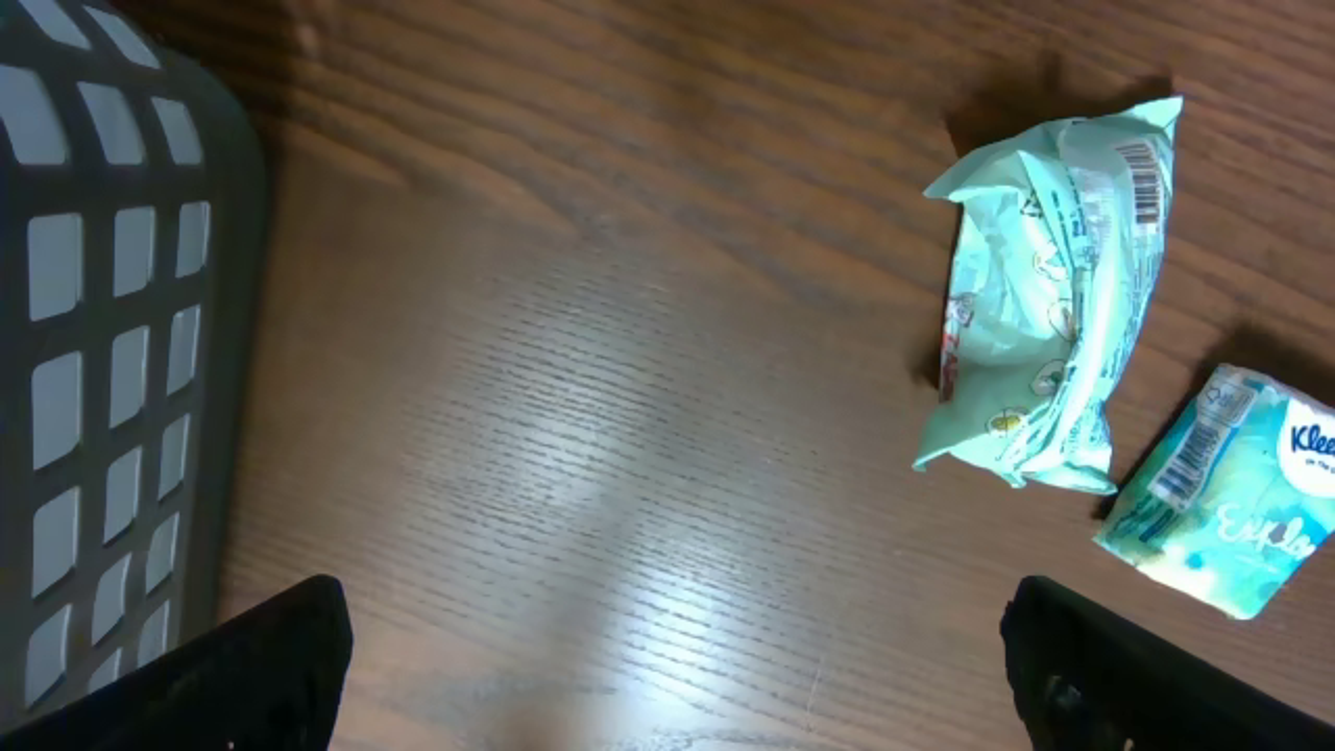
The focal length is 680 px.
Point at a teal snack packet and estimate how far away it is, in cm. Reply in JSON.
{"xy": [1064, 190], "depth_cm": 18.2}
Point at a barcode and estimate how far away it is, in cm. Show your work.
Location: (1137, 155)
Edges: (1132, 143), (1155, 221)
Size in pixels = √((1155 − 1132)² + (221 − 143)²) = 81 px
Physical size ≈ 2.3 cm
Distance from the camera = focal length × physical size ÷ size in pixels = 680 × 2.3 ÷ 81 = 19.3 cm
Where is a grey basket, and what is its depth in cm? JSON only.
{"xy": [132, 170], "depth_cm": 15.9}
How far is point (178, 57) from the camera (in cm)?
20.3
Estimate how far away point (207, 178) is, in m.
0.190
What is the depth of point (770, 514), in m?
0.261
